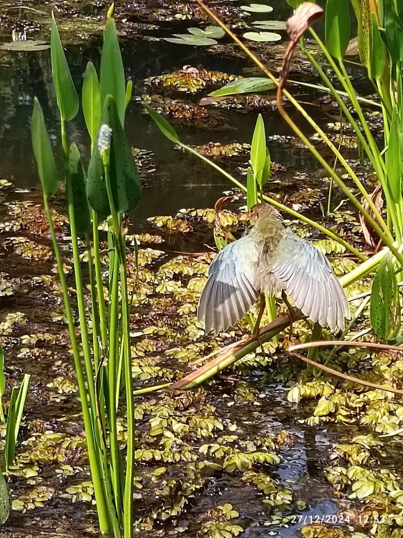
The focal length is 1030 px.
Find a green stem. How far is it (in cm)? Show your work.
Pixel: (83, 389)
Opposite edges: (43, 196), (105, 532)
Span in the image = √((105 - 43)² + (532 - 196)²) = 342 px
Actual span ≈ 40.6 cm
Depth = focal length · actual span / span in the image = 1030 · 40.6 / 342 = 122.3 cm
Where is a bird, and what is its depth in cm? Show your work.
Pixel: (271, 276)
Opposite edges: (207, 273), (338, 279)
Span in the image = √((338 - 207)² + (279 - 273)²) = 131 px
Actual span ≈ 19.6 cm
Depth = focal length · actual span / span in the image = 1030 · 19.6 / 131 = 154.1 cm
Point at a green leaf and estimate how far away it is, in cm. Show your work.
Pixel: (116, 168)
Opposite edges: (110, 213), (111, 95)
Span in the image = √((111 - 110)² + (213 - 95)²) = 118 px
Actual span ≈ 12.9 cm
Depth = focal length · actual span / span in the image = 1030 · 12.9 / 118 = 112.6 cm
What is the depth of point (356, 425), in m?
1.568
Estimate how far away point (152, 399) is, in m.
1.615
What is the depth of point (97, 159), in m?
1.107
